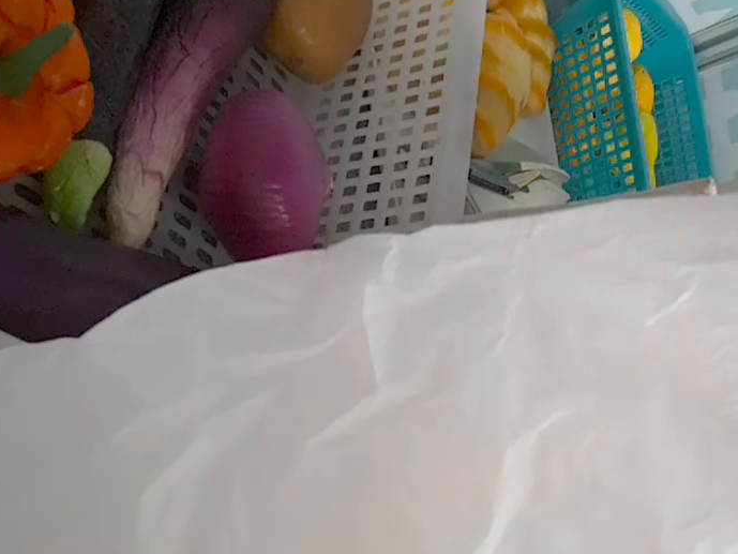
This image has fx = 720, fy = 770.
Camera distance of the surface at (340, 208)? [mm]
386mm.
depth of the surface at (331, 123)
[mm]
421mm.
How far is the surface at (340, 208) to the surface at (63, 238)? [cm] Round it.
15cm.
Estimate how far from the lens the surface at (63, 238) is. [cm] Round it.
27cm.
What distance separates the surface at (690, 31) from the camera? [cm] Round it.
84cm.
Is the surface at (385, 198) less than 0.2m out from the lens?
No.
